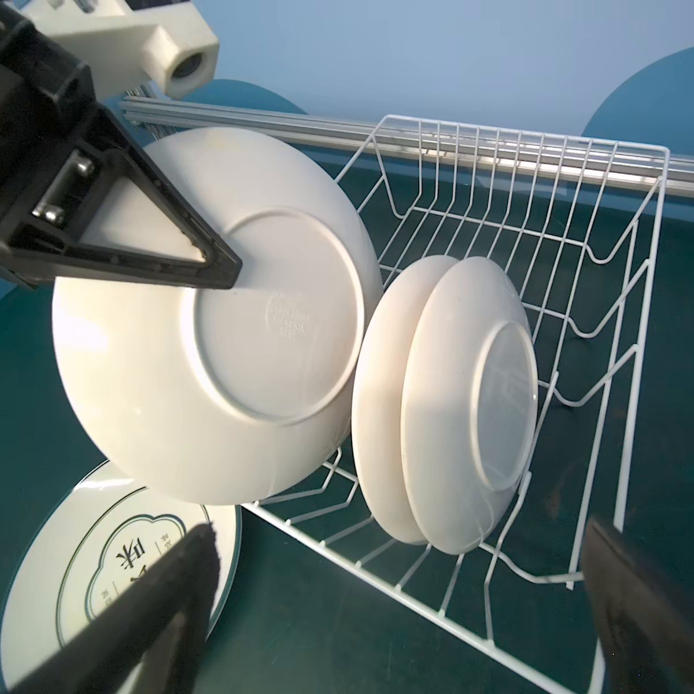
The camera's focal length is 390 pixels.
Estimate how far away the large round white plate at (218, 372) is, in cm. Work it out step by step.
True size ≈ 17.8 cm
Edge pixels: (126, 470), (326, 173)
Apparent size = √((326 - 126)² + (470 - 173)²) = 358 px
Distance = focal length · true size / apparent size = 390 · 17.8 / 358 = 19.4 cm
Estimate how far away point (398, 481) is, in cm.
22.5
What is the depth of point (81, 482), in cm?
37.4
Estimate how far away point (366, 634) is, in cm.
29.4
